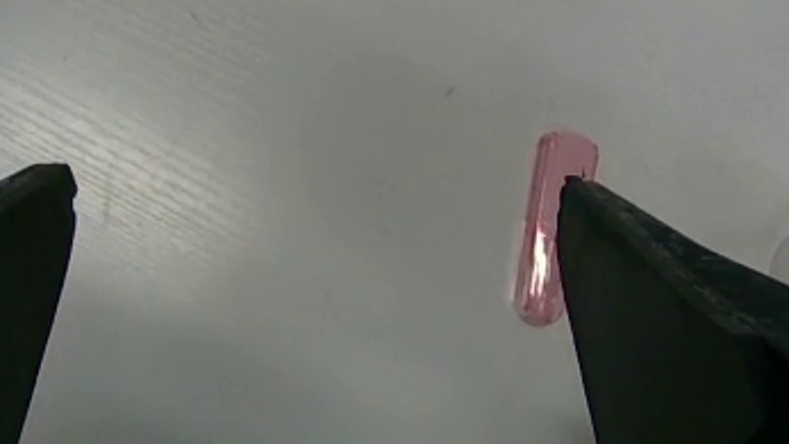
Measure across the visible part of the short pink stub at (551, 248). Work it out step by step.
Actual span ≈ 8.5 cm
Endpoints: (539, 323), (571, 132)
Span in the image = √((571 - 539)² + (323 - 132)²) = 194 px
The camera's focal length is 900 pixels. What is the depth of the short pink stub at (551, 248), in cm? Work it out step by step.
Distance from the camera = focal length · actual span / span in the image = 900 · 8.5 / 194 = 39.4 cm
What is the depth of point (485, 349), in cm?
38.4
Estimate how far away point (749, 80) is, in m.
0.44
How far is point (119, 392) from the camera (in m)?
0.34
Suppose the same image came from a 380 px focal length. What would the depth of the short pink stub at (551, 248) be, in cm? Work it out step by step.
Distance from the camera = focal length · actual span / span in the image = 380 · 8.5 / 194 = 16.6 cm
